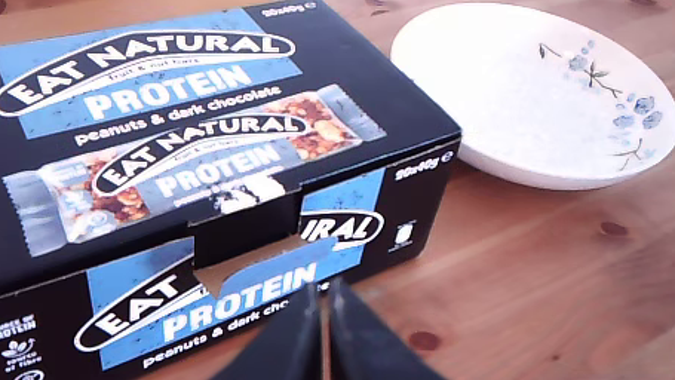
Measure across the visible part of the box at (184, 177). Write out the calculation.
Actual size ≈ 16.4 cm
Edge pixels: (152, 22), (218, 339)
Size in the image = √((218 − 152)² + (339 − 22)²) = 324 px
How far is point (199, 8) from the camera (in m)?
0.54
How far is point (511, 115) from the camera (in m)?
0.47
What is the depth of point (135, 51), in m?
0.33
